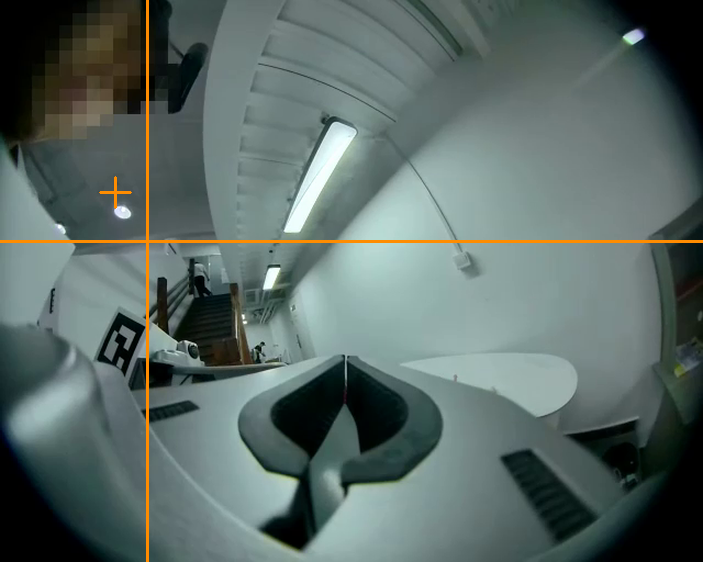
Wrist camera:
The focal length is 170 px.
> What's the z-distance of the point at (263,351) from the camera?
5.07 meters
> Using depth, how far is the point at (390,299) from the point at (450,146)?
1.25 meters
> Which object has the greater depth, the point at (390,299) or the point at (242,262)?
The point at (242,262)
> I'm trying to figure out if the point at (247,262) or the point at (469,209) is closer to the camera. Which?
The point at (469,209)
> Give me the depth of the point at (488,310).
0.80 meters
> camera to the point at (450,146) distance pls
0.82 meters
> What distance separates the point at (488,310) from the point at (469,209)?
0.61 meters
